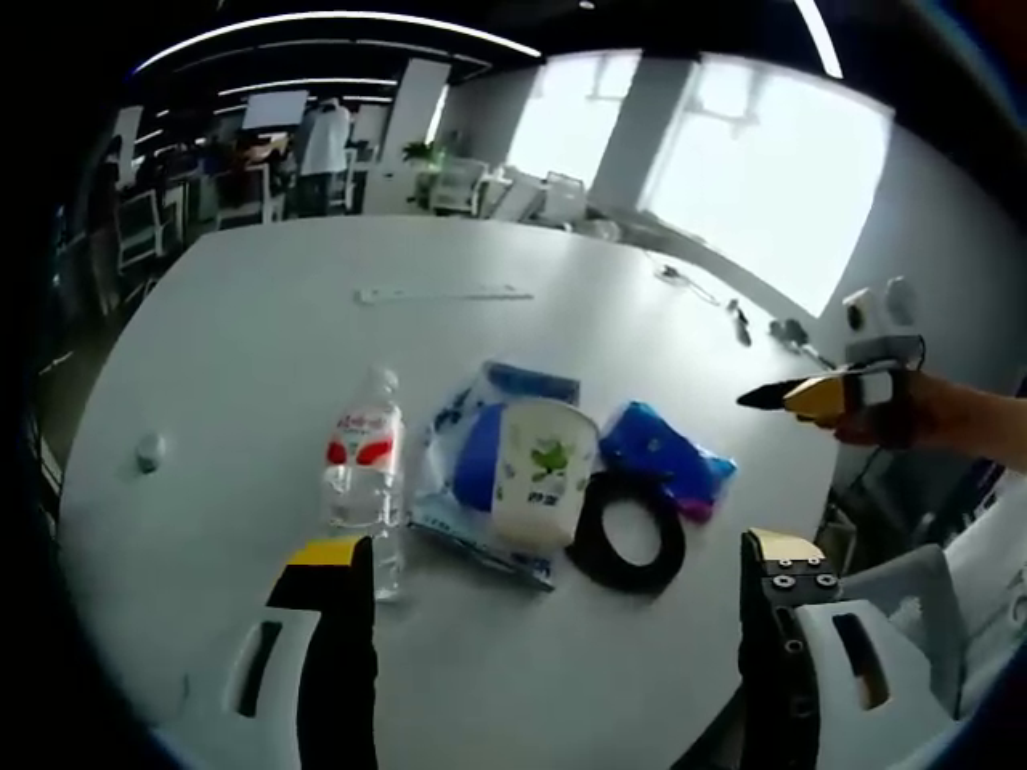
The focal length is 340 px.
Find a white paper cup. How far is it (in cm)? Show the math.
Pixel: (548, 440)
Edges: (535, 553), (553, 401)
Apparent size = √((553 - 535)² + (553 - 401)²) = 153 px
Actual size ≈ 9.8 cm
Depth = focal length · actual size / apparent size = 340 · 9.8 / 153 = 21.8 cm
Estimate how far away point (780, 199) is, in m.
1.63
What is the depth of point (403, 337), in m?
0.37
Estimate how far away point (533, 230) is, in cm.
108.7
